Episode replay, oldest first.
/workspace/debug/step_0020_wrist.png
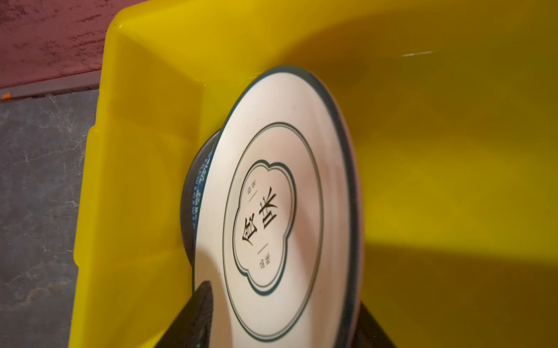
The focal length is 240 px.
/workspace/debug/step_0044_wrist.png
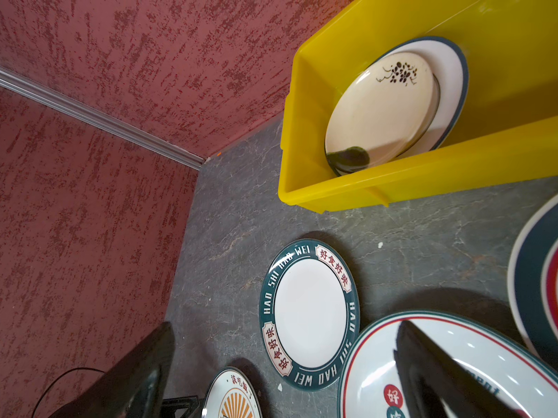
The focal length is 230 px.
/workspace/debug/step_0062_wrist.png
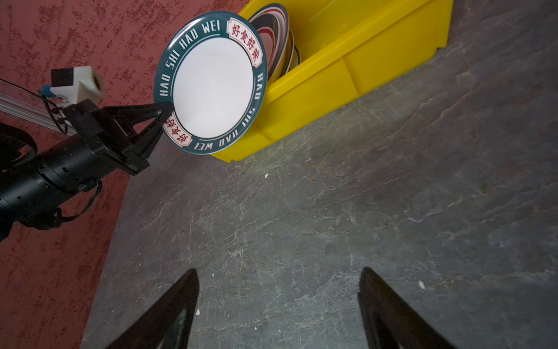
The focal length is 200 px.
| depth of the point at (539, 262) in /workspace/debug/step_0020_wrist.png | 15.1 cm |
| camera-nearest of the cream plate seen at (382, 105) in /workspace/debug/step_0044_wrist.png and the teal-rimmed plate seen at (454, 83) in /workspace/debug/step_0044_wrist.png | the teal-rimmed plate |
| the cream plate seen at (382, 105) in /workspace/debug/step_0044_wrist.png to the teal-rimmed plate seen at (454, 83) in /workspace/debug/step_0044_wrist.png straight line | 9.2 cm |
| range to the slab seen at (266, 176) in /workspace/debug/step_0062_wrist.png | 32.8 cm |
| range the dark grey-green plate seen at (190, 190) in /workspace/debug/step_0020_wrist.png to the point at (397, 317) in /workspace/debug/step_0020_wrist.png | 18.3 cm |
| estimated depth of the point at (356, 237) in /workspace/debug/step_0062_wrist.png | 22.0 cm |
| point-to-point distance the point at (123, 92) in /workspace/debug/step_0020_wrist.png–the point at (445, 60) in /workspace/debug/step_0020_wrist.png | 23.3 cm |
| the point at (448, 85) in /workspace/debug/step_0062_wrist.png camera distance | 21.4 cm |
